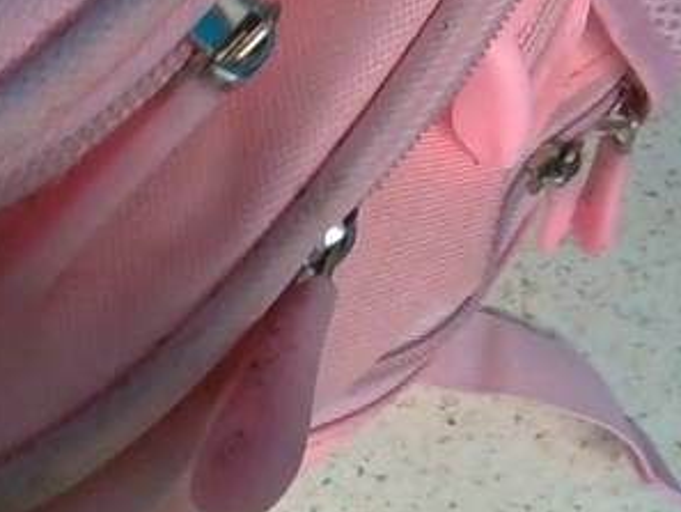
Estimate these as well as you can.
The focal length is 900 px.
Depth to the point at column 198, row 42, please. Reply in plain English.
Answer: Along the camera's viewing axis, the point at column 198, row 42 is 3.2 inches out.
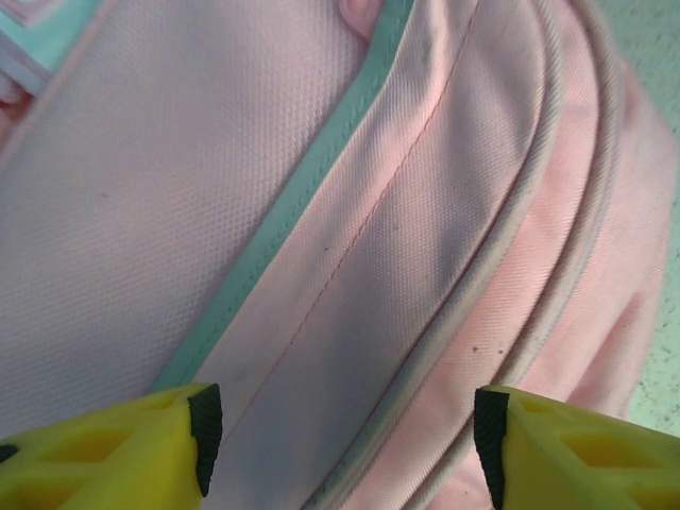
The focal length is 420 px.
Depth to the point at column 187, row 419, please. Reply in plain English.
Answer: Along the camera's viewing axis, the point at column 187, row 419 is 3.0 inches out.
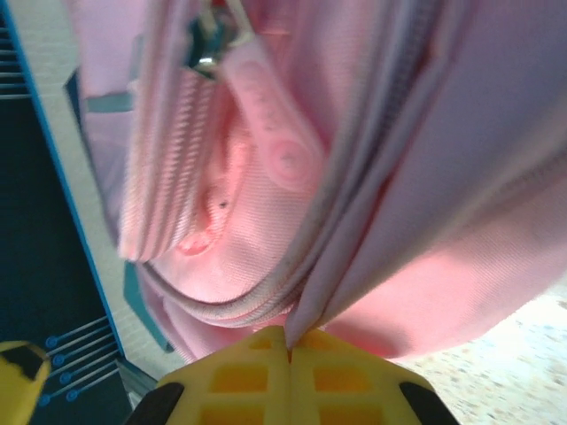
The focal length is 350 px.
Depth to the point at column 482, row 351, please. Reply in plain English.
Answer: Along the camera's viewing axis, the point at column 482, row 351 is 6.5 inches out.
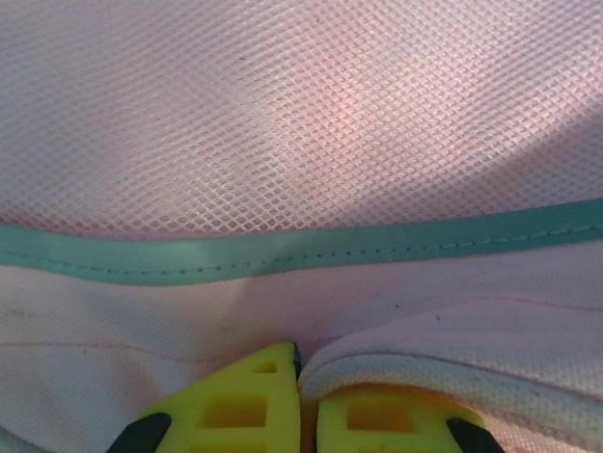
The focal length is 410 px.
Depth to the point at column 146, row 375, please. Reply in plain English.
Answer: Along the camera's viewing axis, the point at column 146, row 375 is 3.8 inches out.
